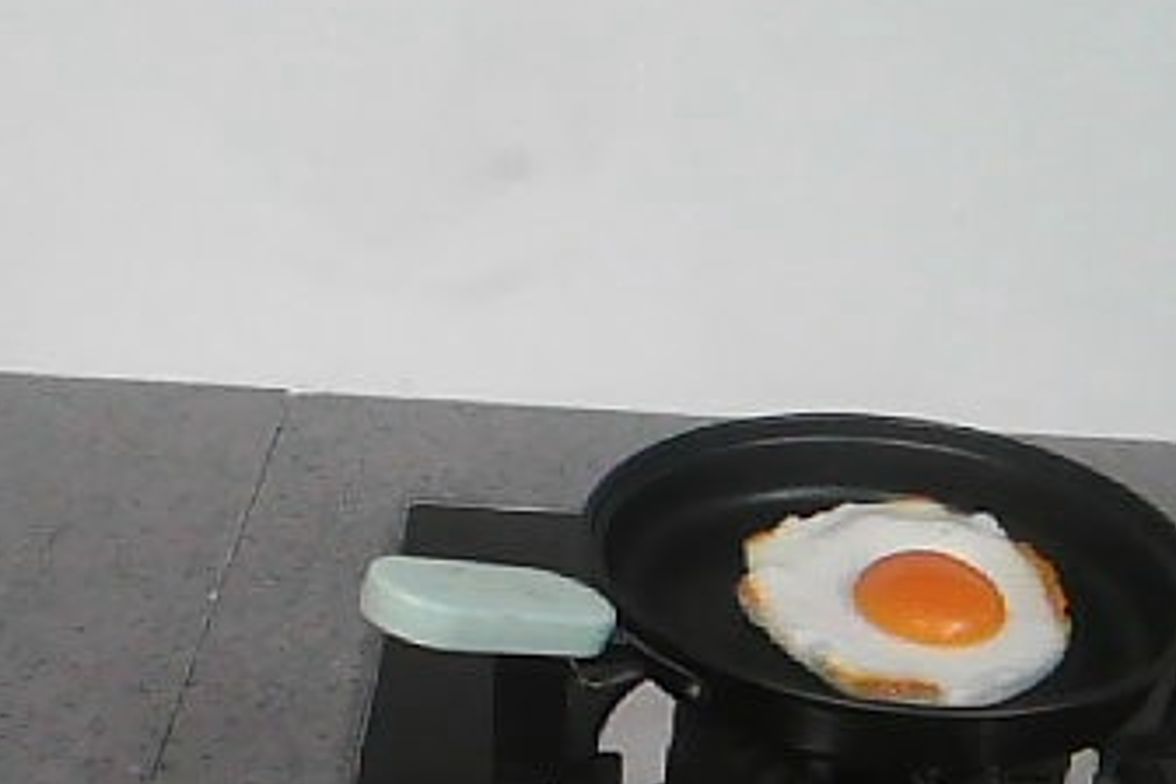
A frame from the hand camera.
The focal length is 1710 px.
Operator: As a shutter curtain closes across the frame starting from the left, which is hidden last, the fried egg seen at column 904, row 600 or the pan handle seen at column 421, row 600?
Robot: the fried egg
Operator: Which would survive longer if the image were gradually cropped from the right: the pan handle or the fried egg seen at column 904, row 600?
Robot: the pan handle
